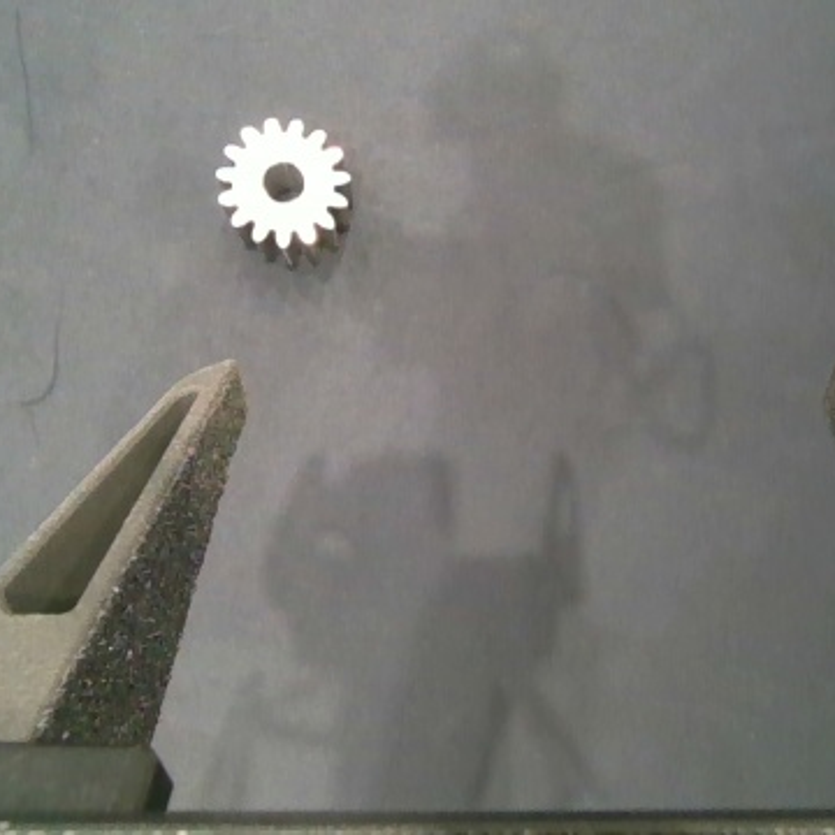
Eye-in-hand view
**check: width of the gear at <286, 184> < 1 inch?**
No

